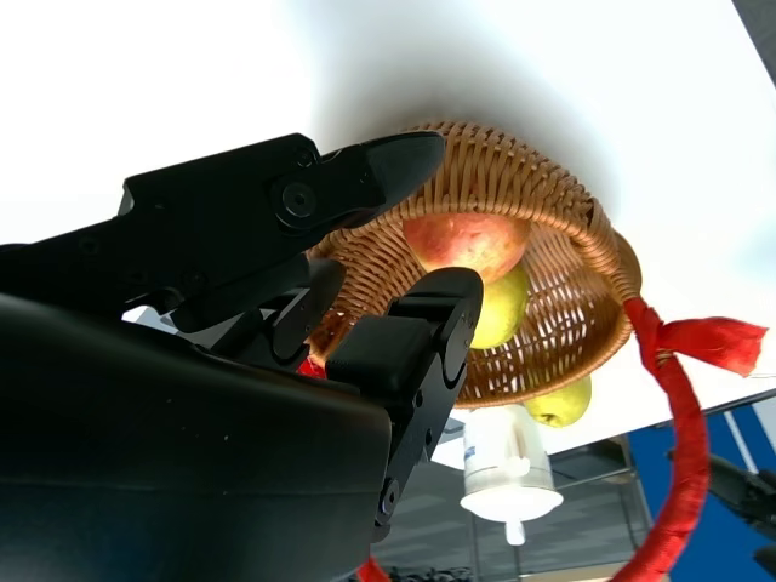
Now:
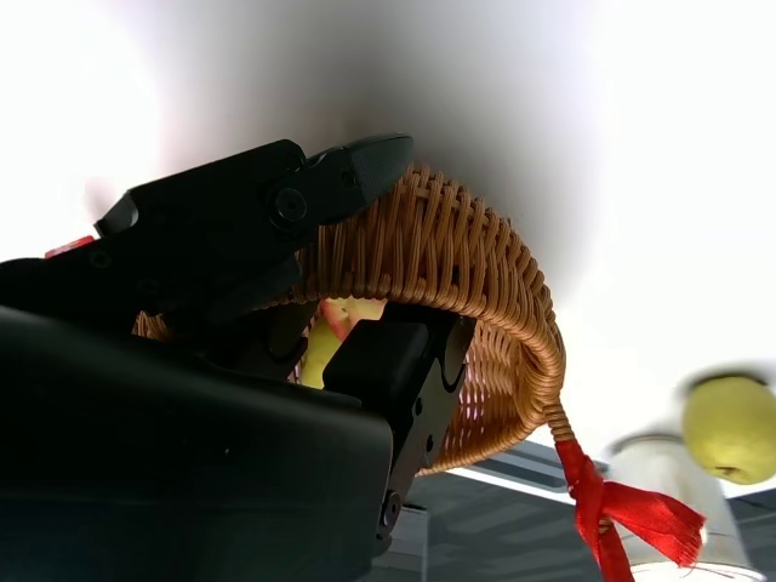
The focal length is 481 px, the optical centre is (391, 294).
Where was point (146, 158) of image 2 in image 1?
[135, 117]
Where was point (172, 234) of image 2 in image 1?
on the gripper
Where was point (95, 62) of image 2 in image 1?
[113, 29]
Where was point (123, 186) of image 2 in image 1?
[103, 137]
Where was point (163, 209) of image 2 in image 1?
on the gripper
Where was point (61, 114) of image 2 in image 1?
[63, 65]
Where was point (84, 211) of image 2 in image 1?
[54, 154]
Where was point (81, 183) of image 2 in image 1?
[61, 128]
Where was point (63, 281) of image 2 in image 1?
on the gripper
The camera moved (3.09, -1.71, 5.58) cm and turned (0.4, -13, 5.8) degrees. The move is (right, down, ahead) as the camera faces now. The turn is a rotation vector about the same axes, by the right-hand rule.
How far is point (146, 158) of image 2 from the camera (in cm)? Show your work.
In image 1: (135, 117)
Lens distortion: small
Corrected for the turn = (135, 117) rotated by (-0.4, 13, -5.8) degrees = (248, 155)
Parallax in x = 248 - 146 = 102 px
Pixels from centre = 248 - 391 = -143 px
Depth = (focal length · move right - pixels from centre · move ahead) / parallax = (481 · 3.09 - (-143) · 5.58) / 102 = (1486.29 - (-797.94)) / 102 = 2284.23 / 102 = 22.4 cm
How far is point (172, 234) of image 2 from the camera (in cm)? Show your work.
In image 1: it moves with the camera, so can't triangulate
Depth by eye ≈ 7.2 cm
